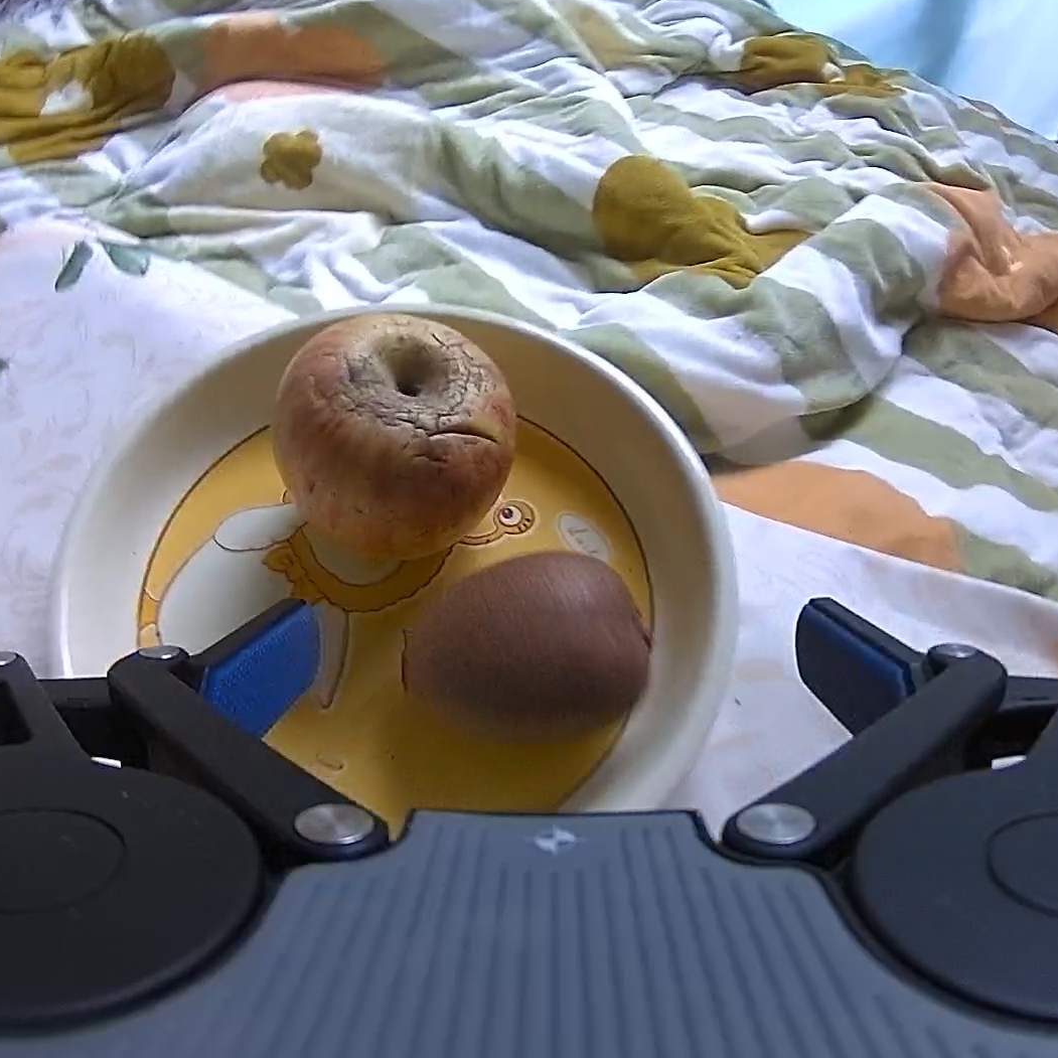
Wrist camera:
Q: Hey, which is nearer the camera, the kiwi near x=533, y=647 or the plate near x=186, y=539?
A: the kiwi
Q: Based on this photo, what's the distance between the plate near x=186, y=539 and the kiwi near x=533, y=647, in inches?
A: about 5.0 inches
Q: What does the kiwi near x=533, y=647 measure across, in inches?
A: about 2.4 inches
